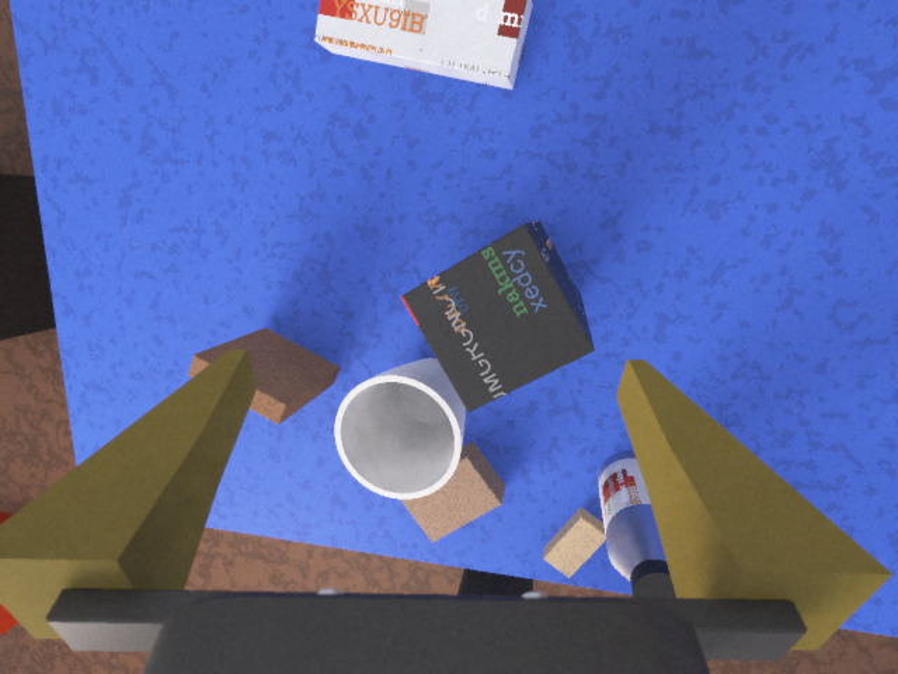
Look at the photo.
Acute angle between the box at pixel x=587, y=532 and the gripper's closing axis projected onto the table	58°
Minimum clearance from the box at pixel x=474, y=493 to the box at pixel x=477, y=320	9.9 centimetres
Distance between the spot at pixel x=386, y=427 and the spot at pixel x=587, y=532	19.5 centimetres
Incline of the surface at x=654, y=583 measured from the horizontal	0°
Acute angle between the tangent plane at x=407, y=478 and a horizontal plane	83°
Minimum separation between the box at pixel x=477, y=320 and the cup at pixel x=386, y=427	3.6 centimetres
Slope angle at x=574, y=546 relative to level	0°
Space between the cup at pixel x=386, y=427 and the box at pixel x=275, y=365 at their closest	4.2 centimetres
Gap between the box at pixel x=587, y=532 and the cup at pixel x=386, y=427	13.2 centimetres
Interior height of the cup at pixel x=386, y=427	9.8 centimetres
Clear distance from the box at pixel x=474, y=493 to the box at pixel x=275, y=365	11.4 centimetres
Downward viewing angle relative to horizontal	73°
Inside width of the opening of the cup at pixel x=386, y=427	8.4 centimetres
